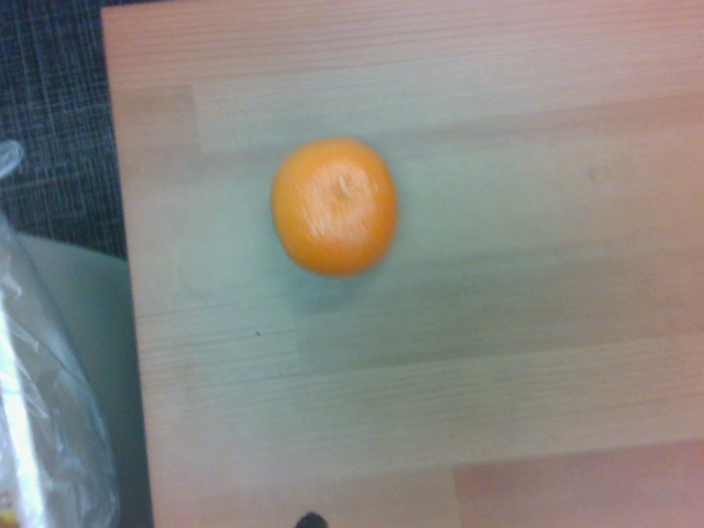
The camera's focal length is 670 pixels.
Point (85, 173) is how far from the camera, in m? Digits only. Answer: 0.70
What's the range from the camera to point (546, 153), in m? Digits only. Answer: 0.29
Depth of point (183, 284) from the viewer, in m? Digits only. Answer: 0.29
